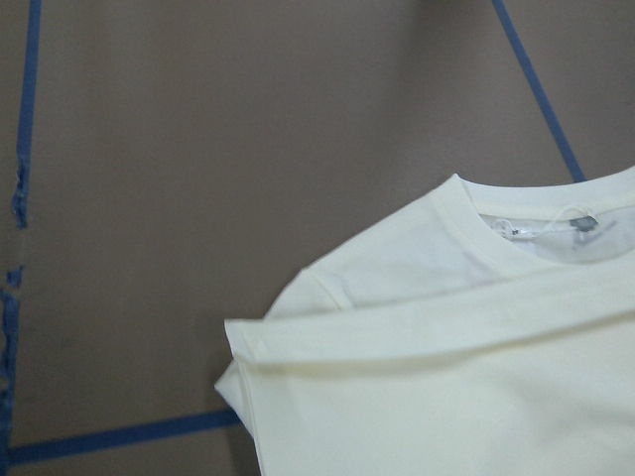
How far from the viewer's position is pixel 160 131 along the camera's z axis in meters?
0.340

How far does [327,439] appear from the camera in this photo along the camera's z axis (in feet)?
0.847

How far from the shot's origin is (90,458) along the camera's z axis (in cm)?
25.2

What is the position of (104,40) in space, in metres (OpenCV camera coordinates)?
(-0.172, -0.162, 0.371)

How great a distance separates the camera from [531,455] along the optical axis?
0.264 meters

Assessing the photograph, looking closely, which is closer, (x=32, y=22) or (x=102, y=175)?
(x=102, y=175)

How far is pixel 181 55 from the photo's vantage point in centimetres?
37.0

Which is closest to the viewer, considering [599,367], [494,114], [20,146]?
[599,367]

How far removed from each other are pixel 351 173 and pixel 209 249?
0.114 m

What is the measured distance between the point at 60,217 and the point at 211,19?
0.206 meters

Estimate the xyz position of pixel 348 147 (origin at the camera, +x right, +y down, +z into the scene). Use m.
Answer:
(0.023, -0.070, 0.343)

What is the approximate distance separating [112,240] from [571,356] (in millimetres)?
301

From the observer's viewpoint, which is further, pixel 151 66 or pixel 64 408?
pixel 151 66

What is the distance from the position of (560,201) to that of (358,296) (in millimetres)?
166

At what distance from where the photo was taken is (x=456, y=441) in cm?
26.2

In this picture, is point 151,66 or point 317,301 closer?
point 317,301

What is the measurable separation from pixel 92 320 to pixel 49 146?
13.7cm

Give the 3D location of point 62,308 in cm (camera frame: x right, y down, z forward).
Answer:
(-15.7, 4.2, 28.3)

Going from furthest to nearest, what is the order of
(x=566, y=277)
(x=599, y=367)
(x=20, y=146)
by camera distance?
(x=20, y=146)
(x=566, y=277)
(x=599, y=367)

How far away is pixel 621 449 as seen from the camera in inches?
10.57

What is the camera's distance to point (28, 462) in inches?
9.80

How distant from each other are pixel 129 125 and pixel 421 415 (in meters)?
0.282

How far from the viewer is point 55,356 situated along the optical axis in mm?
272
